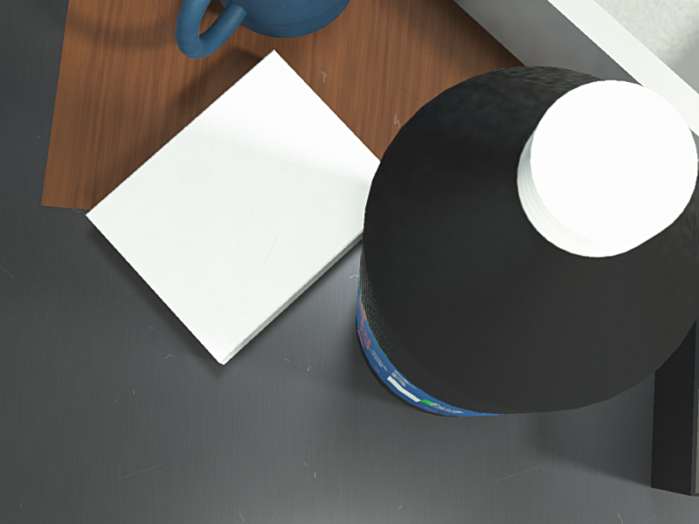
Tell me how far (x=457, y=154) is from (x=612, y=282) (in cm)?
4.5

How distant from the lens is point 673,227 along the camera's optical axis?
0.767 feet

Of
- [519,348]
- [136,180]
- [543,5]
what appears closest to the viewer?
[519,348]

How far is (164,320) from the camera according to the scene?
506 mm

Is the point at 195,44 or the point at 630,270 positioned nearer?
the point at 630,270

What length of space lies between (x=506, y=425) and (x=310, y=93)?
175 millimetres

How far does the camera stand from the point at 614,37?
447mm

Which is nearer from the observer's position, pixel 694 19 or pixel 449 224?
pixel 449 224

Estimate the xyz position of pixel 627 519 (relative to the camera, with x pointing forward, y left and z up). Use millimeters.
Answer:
(493, -125, -116)

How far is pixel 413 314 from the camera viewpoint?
26.2cm

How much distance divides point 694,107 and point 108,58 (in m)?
0.268

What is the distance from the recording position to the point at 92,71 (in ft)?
1.713

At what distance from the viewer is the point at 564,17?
0.450m

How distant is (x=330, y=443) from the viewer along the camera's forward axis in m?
0.498

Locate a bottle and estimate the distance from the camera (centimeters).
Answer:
(529, 244), 22.1 centimeters

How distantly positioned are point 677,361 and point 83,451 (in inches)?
10.44

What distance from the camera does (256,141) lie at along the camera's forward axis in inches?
19.54

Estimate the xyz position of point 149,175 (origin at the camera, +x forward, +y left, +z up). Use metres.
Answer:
(0.494, 0.090, 0.039)
